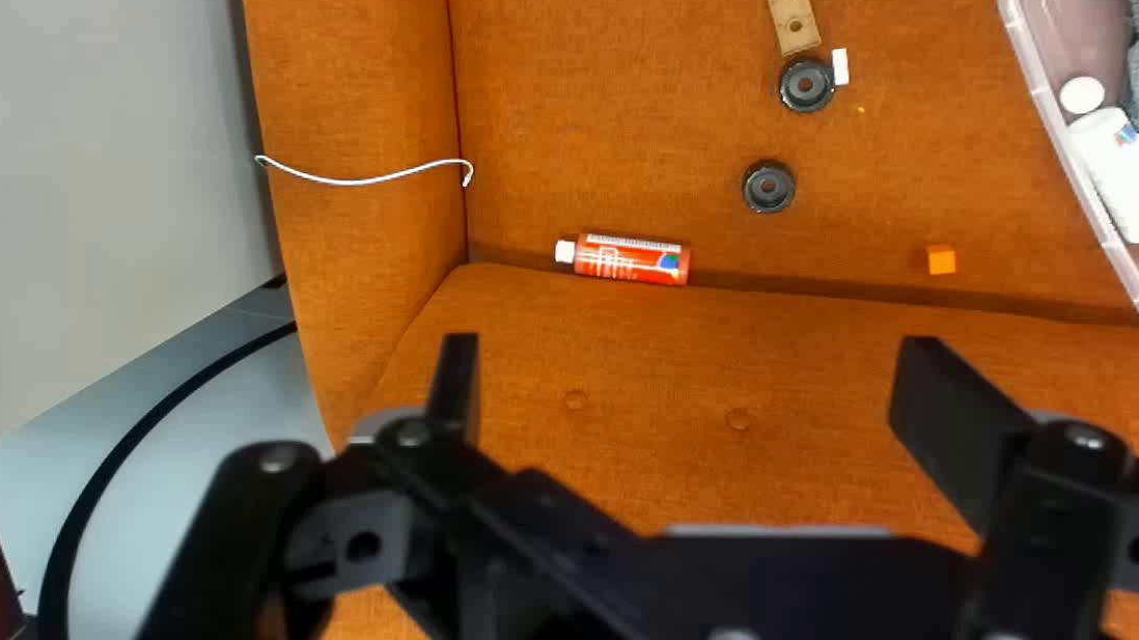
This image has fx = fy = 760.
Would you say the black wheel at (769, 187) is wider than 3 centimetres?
yep

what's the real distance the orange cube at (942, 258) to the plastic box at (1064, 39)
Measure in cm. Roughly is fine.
Straight line: 26 centimetres.

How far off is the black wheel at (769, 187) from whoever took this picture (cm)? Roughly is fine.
Maybe 90 centimetres.

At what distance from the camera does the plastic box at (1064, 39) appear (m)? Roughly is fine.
I'd estimate 0.79 metres.

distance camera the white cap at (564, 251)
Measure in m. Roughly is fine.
Somewhere near 0.99 metres.

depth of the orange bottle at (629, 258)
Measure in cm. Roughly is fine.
The orange bottle at (629, 258) sits about 96 centimetres away.

